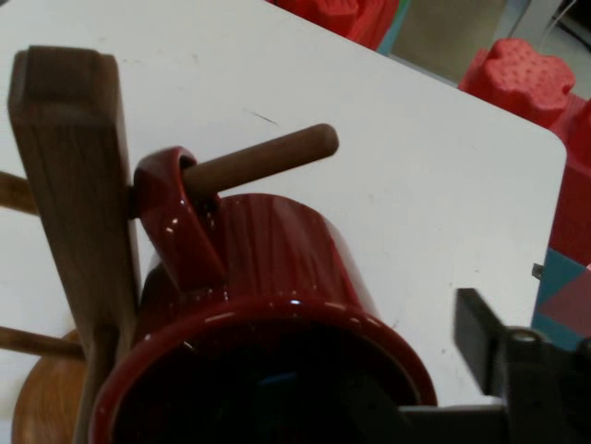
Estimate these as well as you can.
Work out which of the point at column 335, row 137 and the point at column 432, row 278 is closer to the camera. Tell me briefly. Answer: The point at column 335, row 137 is closer to the camera.
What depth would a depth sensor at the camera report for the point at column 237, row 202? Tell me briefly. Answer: Looks like 20 cm.
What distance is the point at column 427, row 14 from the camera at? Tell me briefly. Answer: It's 163 cm away.
